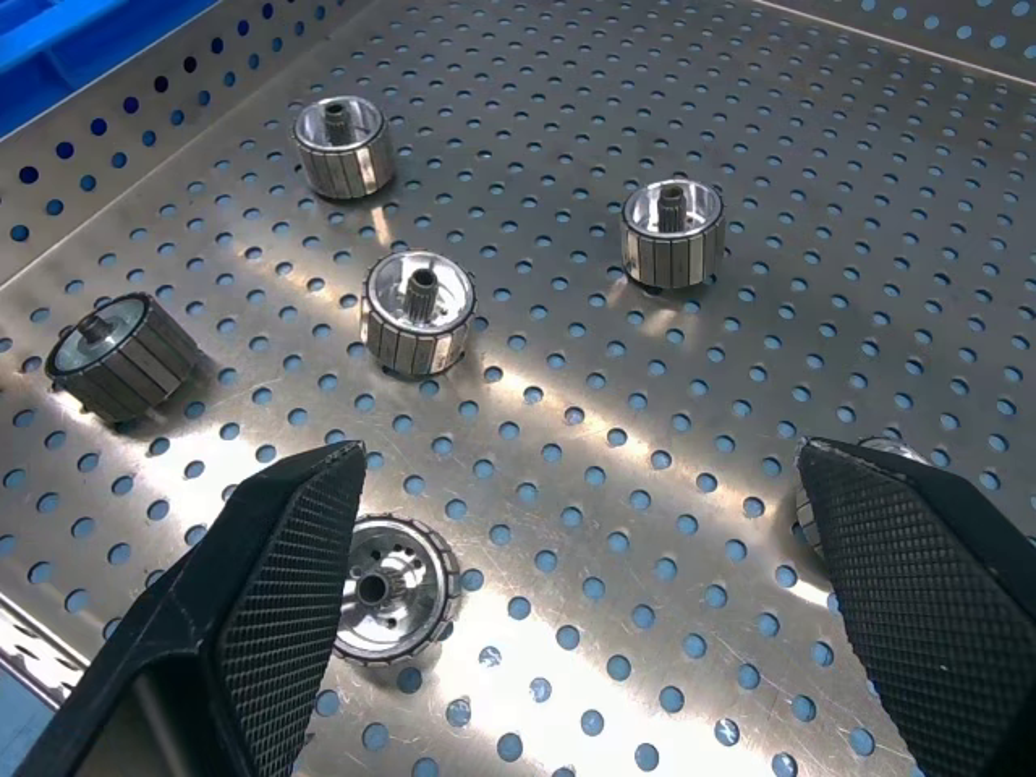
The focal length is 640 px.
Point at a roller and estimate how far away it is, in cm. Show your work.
Location: (386, 607)
Edges: (390, 661), (412, 522)
Span in the image = √((412 − 390)² + (661 − 522)²) = 141 px
Real span ≈ 3.5 cm
Depth = focal length × real span ÷ span in the image = 640 × 3.5 ÷ 141 = 15.9 cm
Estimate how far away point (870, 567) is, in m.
0.083
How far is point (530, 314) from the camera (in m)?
0.239
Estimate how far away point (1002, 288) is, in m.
0.251
